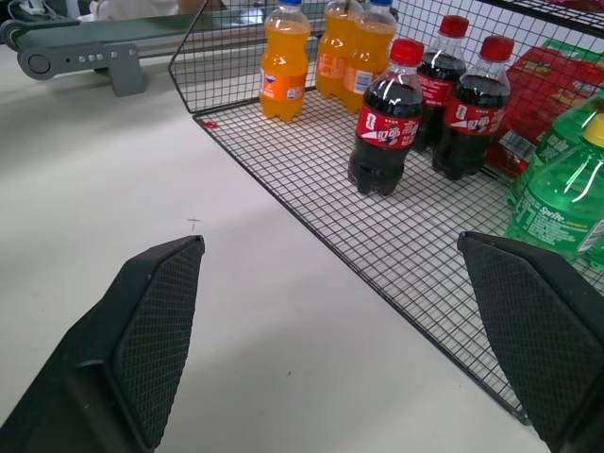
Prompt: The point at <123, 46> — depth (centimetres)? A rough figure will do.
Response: It's 50 centimetres away.

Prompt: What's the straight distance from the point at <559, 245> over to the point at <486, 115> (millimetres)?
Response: Approximately 169 millimetres.

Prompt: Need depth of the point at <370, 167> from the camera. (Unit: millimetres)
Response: About 400 millimetres.

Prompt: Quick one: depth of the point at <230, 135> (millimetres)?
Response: Roughly 487 millimetres from the viewpoint.

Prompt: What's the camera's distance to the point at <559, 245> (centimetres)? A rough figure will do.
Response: I'd estimate 30 centimetres.

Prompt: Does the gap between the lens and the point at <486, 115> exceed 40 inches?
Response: No.

